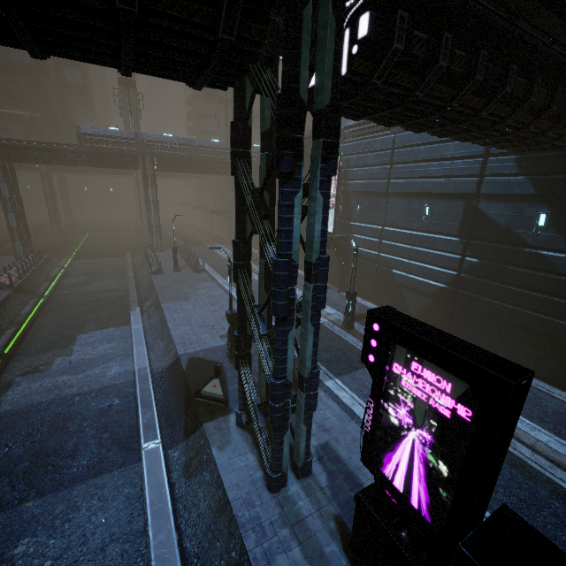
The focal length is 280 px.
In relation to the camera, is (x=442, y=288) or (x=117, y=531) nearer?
(x=117, y=531)

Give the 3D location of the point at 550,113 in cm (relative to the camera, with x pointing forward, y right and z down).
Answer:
(851, 804, -509)

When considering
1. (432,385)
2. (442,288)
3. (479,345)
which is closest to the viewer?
(432,385)

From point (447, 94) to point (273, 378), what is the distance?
26.1 ft

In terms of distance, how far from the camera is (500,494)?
810 centimetres

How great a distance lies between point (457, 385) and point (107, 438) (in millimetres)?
12258

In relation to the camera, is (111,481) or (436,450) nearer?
(436,450)

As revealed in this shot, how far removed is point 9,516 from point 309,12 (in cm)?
1439

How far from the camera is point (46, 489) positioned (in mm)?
8883

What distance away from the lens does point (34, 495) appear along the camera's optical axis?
870cm

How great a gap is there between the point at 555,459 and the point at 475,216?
36.8 ft

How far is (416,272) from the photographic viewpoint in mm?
18359

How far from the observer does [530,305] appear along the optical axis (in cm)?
1326

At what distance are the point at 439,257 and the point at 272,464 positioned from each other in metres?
14.8

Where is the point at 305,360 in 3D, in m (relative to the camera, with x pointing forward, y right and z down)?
(7.05, 0.56, 1.93)

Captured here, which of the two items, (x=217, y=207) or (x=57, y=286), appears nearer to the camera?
(x=57, y=286)

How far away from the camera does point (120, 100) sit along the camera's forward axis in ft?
128

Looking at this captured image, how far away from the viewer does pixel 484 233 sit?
14797mm

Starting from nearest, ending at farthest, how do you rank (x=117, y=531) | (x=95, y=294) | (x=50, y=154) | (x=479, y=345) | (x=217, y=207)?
1. (x=117, y=531)
2. (x=479, y=345)
3. (x=95, y=294)
4. (x=50, y=154)
5. (x=217, y=207)

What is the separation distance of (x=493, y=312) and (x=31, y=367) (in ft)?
79.5

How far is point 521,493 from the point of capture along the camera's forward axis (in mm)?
8148

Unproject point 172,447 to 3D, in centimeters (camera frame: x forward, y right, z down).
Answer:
(1038, -407, 601)

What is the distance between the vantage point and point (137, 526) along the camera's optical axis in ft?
26.2
